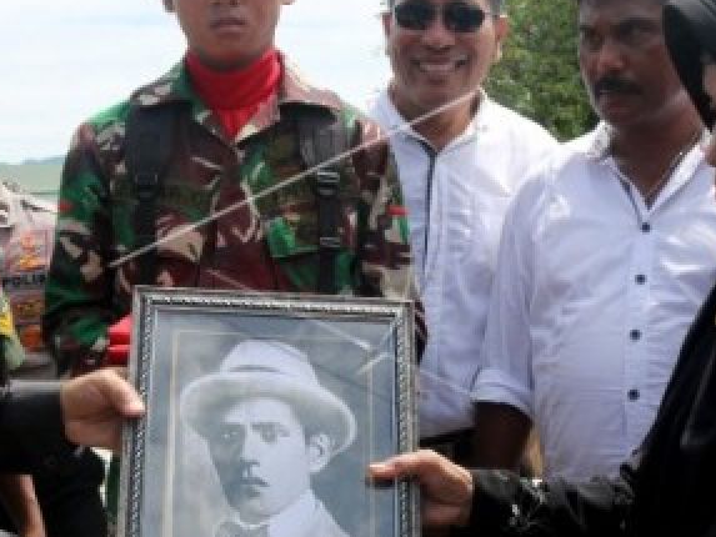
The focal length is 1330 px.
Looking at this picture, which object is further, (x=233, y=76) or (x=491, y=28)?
(x=491, y=28)

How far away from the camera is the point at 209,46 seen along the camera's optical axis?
13.5 ft

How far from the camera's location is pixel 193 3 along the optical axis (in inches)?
162

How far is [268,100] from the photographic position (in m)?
4.19

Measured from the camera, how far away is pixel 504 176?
5.02m

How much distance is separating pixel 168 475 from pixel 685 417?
124 centimetres

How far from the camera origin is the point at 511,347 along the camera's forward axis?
4.57 m

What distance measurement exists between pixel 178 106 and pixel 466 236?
126cm

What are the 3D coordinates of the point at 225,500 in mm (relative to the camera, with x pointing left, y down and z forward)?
(325, 568, 3249)

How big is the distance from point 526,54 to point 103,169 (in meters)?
18.1

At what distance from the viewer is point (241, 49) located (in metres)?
4.10

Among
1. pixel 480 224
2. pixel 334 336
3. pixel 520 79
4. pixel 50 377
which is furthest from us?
pixel 520 79

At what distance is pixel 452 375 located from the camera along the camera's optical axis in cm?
472

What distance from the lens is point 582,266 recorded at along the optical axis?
4.33 meters

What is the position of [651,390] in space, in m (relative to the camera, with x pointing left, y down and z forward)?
(-0.90, 0.37, 4.15)

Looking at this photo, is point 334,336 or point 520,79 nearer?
point 334,336

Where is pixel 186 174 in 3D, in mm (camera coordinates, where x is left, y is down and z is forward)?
(532, -293, 4110)

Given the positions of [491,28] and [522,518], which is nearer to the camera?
[522,518]

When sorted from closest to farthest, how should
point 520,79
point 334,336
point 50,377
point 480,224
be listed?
point 334,336
point 480,224
point 50,377
point 520,79

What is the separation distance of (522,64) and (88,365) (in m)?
18.1

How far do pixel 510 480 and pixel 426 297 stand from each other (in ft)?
4.42

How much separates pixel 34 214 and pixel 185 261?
9.84 ft

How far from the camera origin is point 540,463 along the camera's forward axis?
5465mm
